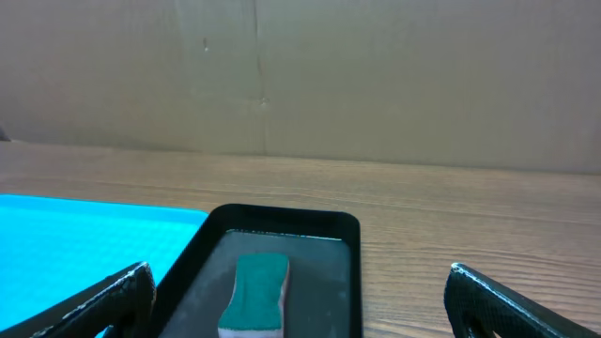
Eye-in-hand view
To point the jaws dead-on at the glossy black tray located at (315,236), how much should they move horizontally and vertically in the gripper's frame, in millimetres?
right: 22 mm, then down: 175 mm
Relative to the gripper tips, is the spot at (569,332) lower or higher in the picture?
lower
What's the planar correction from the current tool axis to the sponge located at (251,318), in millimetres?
left: 41 mm, then down: 156 mm
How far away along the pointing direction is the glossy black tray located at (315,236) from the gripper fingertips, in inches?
9.9 in
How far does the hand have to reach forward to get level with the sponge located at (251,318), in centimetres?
11.2 cm
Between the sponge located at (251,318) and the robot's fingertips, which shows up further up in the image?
the robot's fingertips
